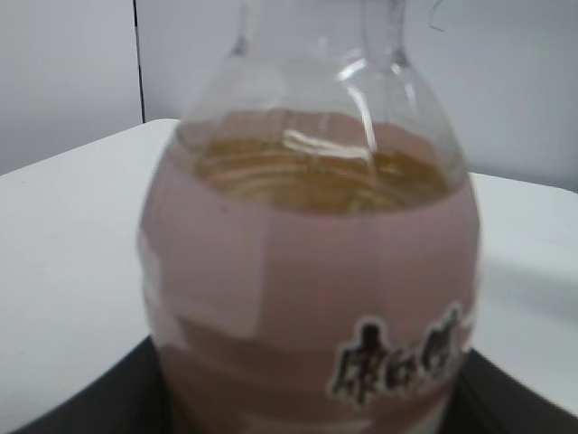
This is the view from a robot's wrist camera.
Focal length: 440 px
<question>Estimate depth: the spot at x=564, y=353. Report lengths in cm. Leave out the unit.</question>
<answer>24.9</answer>
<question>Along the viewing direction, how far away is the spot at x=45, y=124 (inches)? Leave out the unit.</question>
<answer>20.2</answer>
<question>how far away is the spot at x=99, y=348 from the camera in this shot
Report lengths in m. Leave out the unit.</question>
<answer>0.246</answer>
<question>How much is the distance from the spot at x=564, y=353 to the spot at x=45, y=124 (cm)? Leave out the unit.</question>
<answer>53.7</answer>
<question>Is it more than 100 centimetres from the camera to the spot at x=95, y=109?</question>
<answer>Nope.</answer>
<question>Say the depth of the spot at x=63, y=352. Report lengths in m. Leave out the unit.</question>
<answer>0.242</answer>
